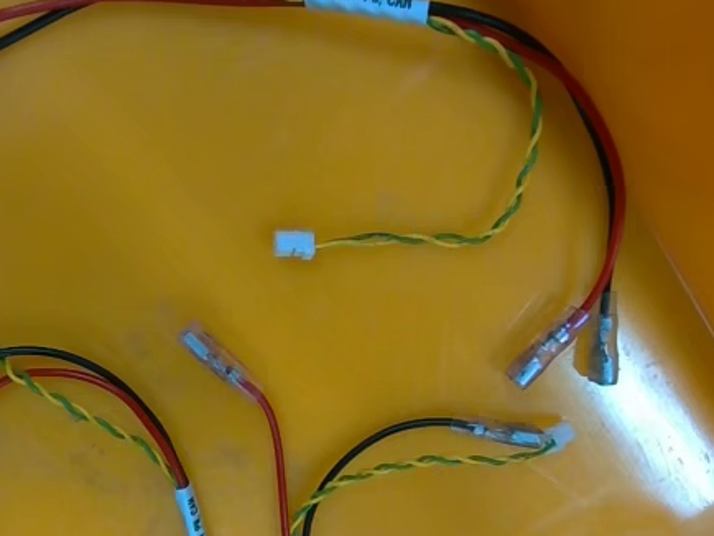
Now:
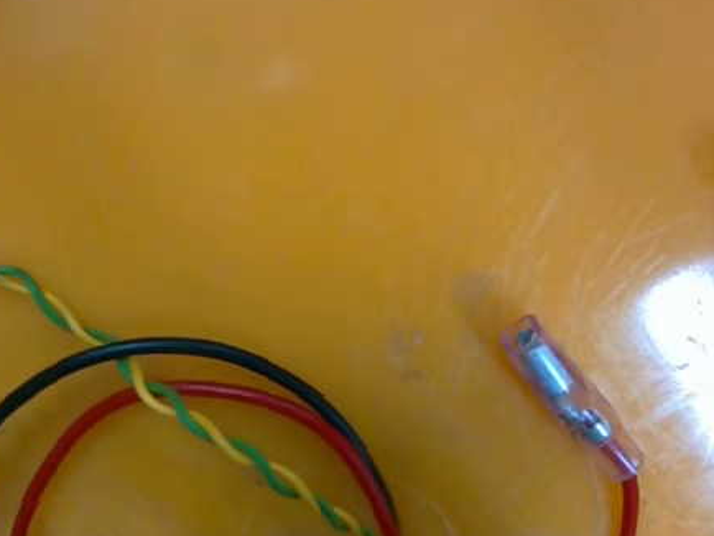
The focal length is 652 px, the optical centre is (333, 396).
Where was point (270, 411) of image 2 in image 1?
[78, 381]
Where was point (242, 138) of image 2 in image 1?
[47, 249]
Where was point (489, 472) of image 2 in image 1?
[196, 408]
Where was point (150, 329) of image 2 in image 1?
[12, 342]
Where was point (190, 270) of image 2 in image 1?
[29, 312]
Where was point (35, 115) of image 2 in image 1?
out of view
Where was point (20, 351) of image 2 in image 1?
out of view
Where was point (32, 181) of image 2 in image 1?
out of view
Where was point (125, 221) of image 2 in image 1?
out of view
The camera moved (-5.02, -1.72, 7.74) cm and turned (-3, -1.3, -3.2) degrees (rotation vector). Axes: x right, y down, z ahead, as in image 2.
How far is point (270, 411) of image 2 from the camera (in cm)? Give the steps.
Match in image 1: (78, 381)
Lens distortion: small
Corrected for the turn = (78, 381) rotated by (3, 1.3, 3.2) degrees = (96, 333)
Parallax in x = 96 - 270 = -174 px
Pixels from centre = 96 - 333 = -237 px
Depth = (focal length * move right - pixels from centre * move ahead) / parallax = (652 * (-5.02) - (-237) * 7.74) / (-174) = (-3273.04 - (-1834.38)) / (-174) = -1438.66 / (-174) = 8.3 cm
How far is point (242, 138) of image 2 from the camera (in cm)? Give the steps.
Match in image 1: (47, 249)
Lens distortion: small
Corrected for the turn = (47, 249) rotated by (3, 1.3, 3.2) degrees = (70, 199)
Parallax in x = 70 - 242 = -172 px
Pixels from centre = 70 - 333 = -263 px
Depth = (focal length * move right - pixels from centre * move ahead) / parallax = (652 * (-5.02) - (-263) * 7.74) / (-172) = (-3273.04 - (-2035.62)) / (-172) = -1237.42 / (-172) = 7.2 cm
